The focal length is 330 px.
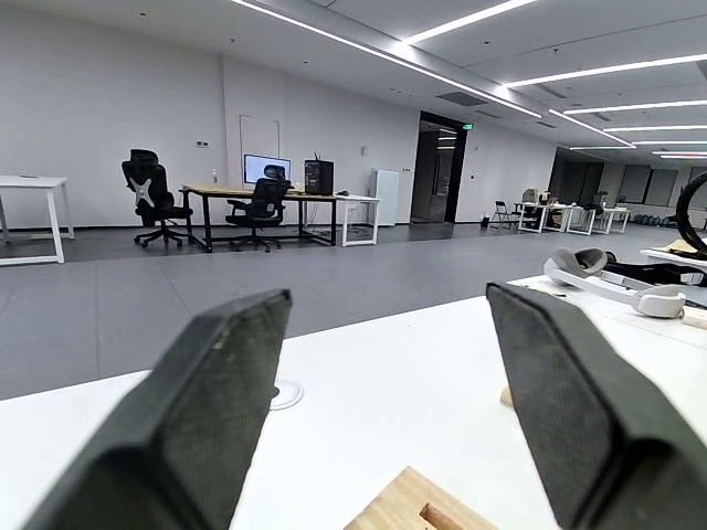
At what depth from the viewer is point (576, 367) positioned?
60 mm

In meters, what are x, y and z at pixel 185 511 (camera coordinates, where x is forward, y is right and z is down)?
(0.055, -0.031, 0.038)

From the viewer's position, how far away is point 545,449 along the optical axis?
0.071 m

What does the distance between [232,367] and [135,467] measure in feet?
0.076

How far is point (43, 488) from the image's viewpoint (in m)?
0.264

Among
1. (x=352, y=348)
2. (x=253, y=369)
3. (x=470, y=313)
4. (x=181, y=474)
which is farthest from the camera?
(x=470, y=313)

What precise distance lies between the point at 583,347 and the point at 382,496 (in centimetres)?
24.9

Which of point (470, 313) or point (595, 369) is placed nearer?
point (595, 369)

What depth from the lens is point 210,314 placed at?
2.88 inches

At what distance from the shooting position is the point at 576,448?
0.061 metres

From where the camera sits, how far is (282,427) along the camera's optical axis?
14.11 inches

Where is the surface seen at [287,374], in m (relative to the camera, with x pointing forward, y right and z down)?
(0.452, -0.116, 0.126)

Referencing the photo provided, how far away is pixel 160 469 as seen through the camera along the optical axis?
0.162 feet

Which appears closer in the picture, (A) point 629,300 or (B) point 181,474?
(B) point 181,474

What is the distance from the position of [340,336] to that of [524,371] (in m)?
0.506

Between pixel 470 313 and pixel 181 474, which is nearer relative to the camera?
pixel 181 474

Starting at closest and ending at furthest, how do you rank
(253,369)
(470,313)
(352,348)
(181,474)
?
(181,474) → (253,369) → (352,348) → (470,313)

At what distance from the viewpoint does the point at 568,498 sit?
2.51 inches

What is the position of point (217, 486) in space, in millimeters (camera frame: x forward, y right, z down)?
(62, -29, 38)

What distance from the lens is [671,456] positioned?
4.7 centimetres

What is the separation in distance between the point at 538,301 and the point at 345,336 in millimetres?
513

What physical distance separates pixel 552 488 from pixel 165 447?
7.3 centimetres

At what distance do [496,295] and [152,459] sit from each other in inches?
3.25
